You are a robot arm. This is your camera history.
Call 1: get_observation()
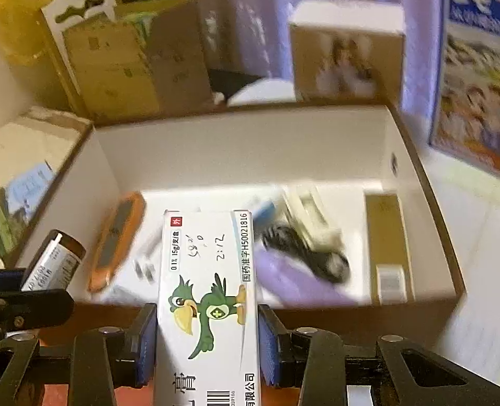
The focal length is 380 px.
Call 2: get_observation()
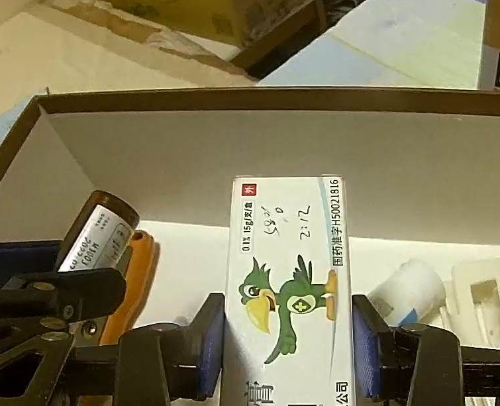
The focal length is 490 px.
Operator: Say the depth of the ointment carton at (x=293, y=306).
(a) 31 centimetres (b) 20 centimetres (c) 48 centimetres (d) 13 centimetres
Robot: d
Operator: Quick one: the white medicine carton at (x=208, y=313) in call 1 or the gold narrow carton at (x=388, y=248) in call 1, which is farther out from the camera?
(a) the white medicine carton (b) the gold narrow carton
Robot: b
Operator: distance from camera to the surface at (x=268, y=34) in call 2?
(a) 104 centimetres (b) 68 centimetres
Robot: a
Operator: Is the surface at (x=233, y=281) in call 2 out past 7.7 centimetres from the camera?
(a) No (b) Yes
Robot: b
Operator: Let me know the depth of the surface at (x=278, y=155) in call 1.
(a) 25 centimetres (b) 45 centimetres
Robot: b
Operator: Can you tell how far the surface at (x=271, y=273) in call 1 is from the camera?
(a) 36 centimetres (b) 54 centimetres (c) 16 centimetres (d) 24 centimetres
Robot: a
